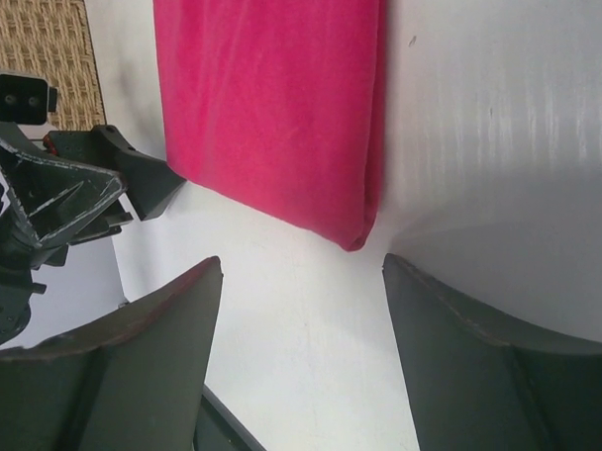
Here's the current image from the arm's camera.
Q: how much further does the gripper need to advance to be level with the pink t-shirt located at [271, 95]
(in mm) Number only.
A: 66
Q: How much lateral travel brings the tool tip in line with the pink t-shirt located at [271, 95]? (in mm)
A: left: 14
